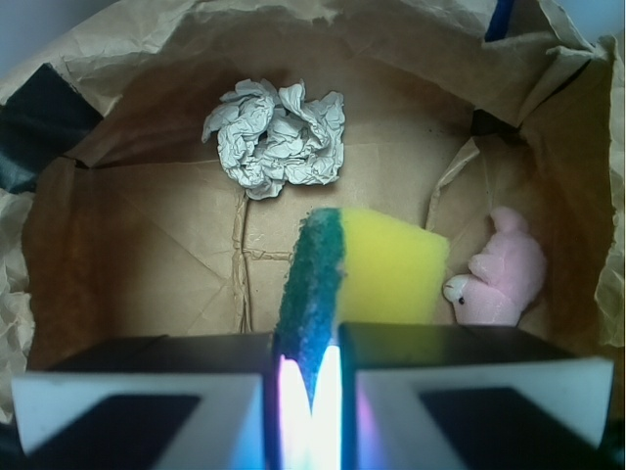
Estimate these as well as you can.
Is distance camera to pixel <479, 52> smaller than 300 mm? Reply YES or NO.
Answer:
YES.
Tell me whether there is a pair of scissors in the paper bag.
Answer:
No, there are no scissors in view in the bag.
How far back from the lens is the pink plush toy at <504, 269>, in millimetres?
Answer:
178
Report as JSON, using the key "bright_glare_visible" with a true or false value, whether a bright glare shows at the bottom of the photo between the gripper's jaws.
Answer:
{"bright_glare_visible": true}
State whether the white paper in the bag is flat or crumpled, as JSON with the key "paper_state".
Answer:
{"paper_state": "crumpled"}
